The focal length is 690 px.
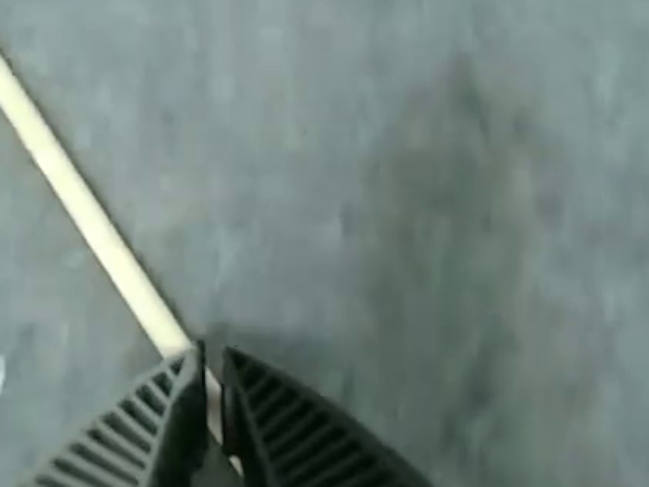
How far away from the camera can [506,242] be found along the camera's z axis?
0.464 ft

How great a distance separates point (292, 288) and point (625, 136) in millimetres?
78

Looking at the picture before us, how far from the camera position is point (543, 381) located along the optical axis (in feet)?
0.440

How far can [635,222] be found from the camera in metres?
0.146

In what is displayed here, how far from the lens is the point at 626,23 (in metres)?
0.160

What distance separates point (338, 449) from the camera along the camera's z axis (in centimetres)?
9.7

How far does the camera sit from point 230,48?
0.148 m

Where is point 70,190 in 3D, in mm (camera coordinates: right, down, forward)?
(-50, -10, 134)

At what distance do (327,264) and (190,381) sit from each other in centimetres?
3.9

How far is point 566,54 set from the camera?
156 mm

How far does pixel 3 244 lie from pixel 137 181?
28 millimetres

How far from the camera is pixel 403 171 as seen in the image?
0.144 m

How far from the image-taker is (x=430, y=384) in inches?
5.20

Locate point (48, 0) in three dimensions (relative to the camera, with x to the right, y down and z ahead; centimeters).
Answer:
(-5.9, -5.2, 14.6)

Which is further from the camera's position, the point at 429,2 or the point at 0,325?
the point at 429,2

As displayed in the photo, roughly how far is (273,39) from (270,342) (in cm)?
6.5

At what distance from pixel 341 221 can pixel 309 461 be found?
0.056m

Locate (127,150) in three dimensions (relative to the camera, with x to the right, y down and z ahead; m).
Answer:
(-0.040, -0.019, 0.139)

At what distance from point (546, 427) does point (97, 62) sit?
114 millimetres
